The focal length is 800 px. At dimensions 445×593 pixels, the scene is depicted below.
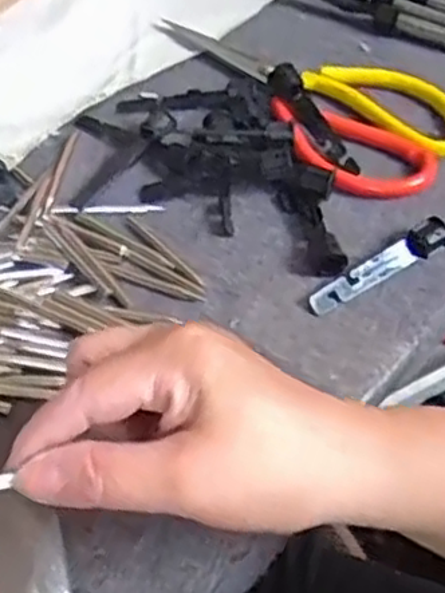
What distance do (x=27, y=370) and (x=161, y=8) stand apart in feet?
1.004

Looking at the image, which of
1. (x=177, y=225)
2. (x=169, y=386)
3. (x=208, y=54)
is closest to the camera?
(x=169, y=386)

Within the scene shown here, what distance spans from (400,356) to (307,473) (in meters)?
0.142

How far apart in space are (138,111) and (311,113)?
0.107 m

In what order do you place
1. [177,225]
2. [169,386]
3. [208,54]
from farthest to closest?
1. [208,54]
2. [177,225]
3. [169,386]

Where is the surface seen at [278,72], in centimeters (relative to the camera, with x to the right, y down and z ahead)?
(3.5, -13.9, 49.0)

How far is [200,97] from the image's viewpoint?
1.612 feet

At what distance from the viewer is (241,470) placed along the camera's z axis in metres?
0.260

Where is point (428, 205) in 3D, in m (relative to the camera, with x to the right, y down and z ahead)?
(0.115, -0.051, 0.449)

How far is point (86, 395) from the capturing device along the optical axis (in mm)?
267

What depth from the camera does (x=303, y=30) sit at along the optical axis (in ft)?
1.805

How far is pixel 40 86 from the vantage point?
50.3cm

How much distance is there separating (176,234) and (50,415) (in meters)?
0.177

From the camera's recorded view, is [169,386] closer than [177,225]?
Yes

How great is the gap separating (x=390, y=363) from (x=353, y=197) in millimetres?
107

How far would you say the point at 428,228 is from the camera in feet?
1.382

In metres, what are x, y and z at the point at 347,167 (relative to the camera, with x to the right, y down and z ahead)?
(0.073, -0.075, 0.462)

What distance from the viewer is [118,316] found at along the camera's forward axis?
39.3 centimetres

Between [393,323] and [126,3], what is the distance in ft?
1.039

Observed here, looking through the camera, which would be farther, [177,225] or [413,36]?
[413,36]

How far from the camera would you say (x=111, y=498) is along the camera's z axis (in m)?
0.262

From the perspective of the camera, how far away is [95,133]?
0.477m
